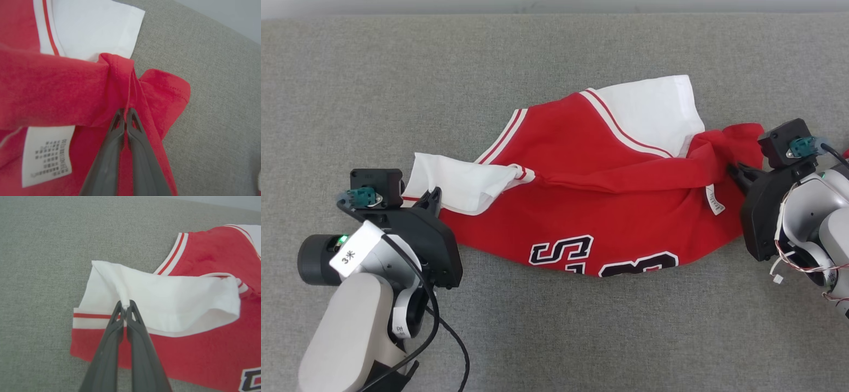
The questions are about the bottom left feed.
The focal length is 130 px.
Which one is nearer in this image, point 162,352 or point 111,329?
point 111,329

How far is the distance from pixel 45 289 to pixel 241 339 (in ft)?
0.628

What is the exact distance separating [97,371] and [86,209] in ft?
0.717

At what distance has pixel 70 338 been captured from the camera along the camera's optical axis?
4.57 inches

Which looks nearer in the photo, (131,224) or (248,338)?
(248,338)

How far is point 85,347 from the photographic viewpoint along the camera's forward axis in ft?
0.361

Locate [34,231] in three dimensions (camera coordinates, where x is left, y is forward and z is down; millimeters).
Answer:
(126, 161, -82)

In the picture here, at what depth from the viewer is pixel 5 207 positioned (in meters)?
0.182

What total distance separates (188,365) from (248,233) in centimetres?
19.9

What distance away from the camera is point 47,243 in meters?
0.154

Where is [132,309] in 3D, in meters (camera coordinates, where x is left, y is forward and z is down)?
(-0.001, 0.090, 0.011)

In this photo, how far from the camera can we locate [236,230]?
175 millimetres

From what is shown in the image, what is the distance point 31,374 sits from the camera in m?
0.103

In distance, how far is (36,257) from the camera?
144 mm

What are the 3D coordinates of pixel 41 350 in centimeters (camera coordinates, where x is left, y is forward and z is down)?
(7.7, 11.0, 4.9)

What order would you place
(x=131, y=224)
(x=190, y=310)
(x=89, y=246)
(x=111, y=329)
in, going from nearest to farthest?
(x=111, y=329) → (x=190, y=310) → (x=89, y=246) → (x=131, y=224)

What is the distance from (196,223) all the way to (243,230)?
0.212 ft

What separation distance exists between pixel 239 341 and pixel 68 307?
159 millimetres

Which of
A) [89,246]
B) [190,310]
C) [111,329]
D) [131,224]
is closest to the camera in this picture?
[111,329]

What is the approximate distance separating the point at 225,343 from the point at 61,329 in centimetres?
14.7

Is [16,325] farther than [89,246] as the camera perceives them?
No

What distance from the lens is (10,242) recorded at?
150 mm

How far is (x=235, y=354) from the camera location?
0.381ft
